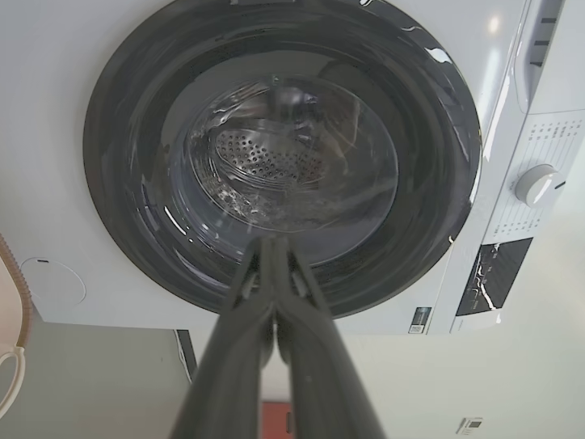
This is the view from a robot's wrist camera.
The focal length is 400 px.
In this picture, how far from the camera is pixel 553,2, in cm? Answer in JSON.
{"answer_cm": 38.0}
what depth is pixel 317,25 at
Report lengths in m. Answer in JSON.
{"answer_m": 0.375}
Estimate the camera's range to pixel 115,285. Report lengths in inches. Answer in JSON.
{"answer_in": 25.4}
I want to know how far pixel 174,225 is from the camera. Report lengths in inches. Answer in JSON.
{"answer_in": 21.8}
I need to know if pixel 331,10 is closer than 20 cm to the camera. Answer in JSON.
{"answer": false}
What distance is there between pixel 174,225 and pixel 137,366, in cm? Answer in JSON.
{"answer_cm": 80.7}
